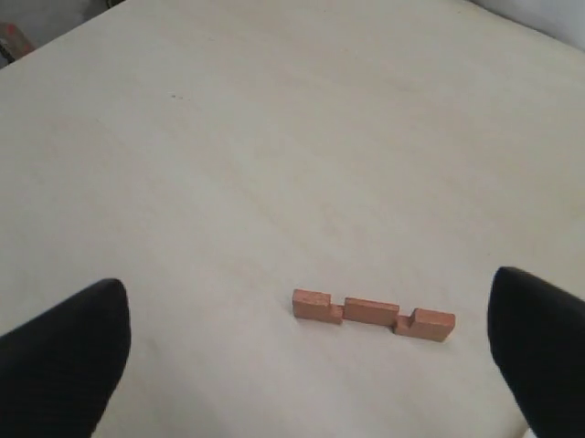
- nearer of the surface at (x=335, y=161) and the surface at (x=339, y=284): The surface at (x=339, y=284)
- depth reading for the surface at (x=28, y=197): 29 cm
- camera-to-surface at (x=569, y=306) distance: 9 cm
- range delta the surface at (x=249, y=67) minus the surface at (x=292, y=337): 12 cm
- the surface at (x=194, y=380) depth (from camera): 22 cm
